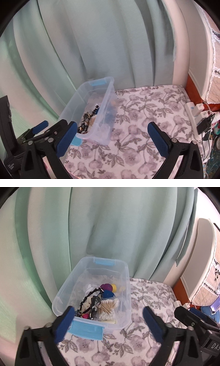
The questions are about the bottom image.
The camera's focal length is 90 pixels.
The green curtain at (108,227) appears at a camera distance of 33.9cm.
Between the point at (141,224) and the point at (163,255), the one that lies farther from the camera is the point at (163,255).
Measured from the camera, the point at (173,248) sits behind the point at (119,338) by 7.5cm.
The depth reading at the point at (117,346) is 24.9cm.
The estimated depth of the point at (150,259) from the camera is 42.0cm.
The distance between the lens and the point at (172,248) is 35.3cm.
